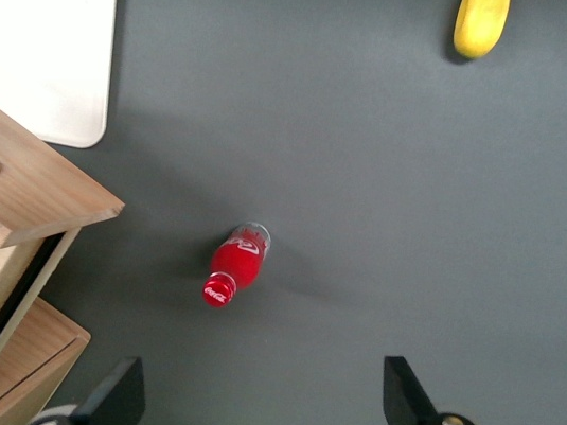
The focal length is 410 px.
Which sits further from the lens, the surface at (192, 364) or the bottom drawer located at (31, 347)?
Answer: surface at (192, 364)
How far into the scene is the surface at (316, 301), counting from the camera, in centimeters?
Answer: 57
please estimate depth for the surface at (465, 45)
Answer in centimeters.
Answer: 45
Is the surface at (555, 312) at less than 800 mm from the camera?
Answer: Yes
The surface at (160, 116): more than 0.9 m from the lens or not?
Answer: No
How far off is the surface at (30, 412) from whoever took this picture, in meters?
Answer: 0.53
